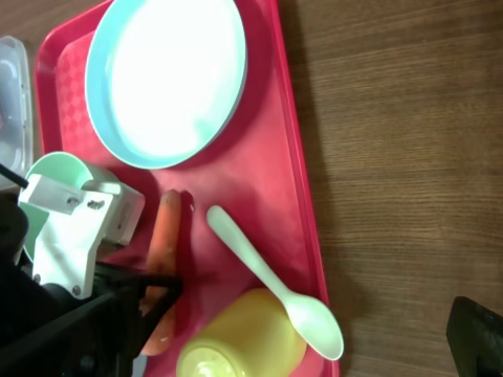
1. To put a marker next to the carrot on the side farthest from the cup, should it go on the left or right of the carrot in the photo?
Left
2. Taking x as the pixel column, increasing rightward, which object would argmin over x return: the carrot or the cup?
The carrot
